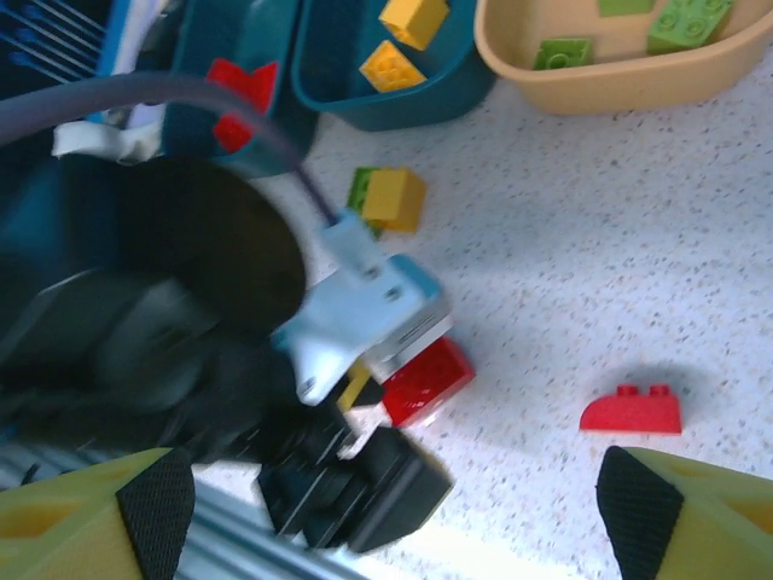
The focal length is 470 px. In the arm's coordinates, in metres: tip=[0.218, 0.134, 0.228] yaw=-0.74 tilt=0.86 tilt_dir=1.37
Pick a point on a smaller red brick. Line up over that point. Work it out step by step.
Smaller red brick: pixel (631, 410)
Spot straight below the gripper: (586, 430)
Error right in the picture: about 0.027 m
Error up in the picture: about 0.011 m
Picture right, in the arm's axes = (cos(yaw), sin(yaw)) = (cos(-0.74), sin(-0.74)) = (0.738, -0.674)
Picture up, in the arm's axes = (-sin(yaw), cos(yaw)) = (0.674, 0.738)
Move = error right * picture right + error up * picture up = 0.027 * (0.738, -0.674) + 0.011 * (0.674, 0.738) = (0.027, -0.010) m
Goal = tip + move = (0.218, 0.134) + (0.027, -0.010) = (0.245, 0.124) m
Distance to move = sqrt(0.027^2 + (-0.010)^2) = 0.029 m
Lined up before moving (within 0.02 m)? 0.029 >= 0.02, so no
